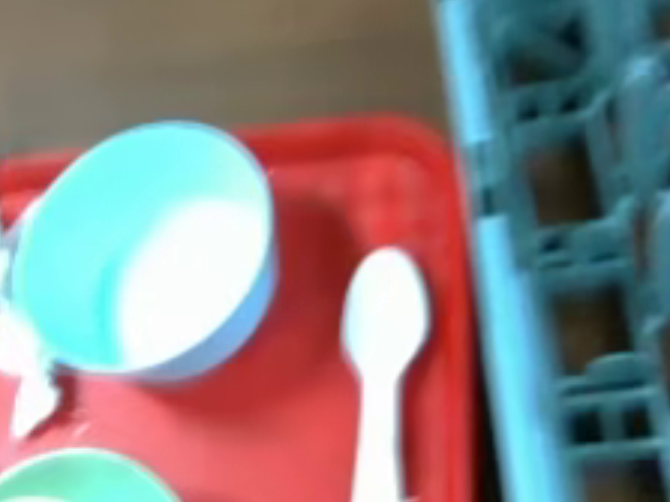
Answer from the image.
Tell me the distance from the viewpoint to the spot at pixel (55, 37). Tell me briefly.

56.0 centimetres from the camera.

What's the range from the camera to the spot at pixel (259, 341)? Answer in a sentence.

That's 43.0 centimetres.

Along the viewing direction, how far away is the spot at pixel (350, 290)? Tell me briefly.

Somewhere near 42.9 centimetres.

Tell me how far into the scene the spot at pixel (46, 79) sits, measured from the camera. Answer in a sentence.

It's about 54.6 centimetres away.

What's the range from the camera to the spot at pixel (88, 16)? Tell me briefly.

Maybe 56.1 centimetres.

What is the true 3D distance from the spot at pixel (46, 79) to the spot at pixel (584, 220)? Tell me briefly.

Just about 31.2 centimetres.

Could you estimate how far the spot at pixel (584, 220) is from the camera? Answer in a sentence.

The camera is 41.1 centimetres from the spot at pixel (584, 220).

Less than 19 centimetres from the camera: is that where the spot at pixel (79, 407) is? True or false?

False

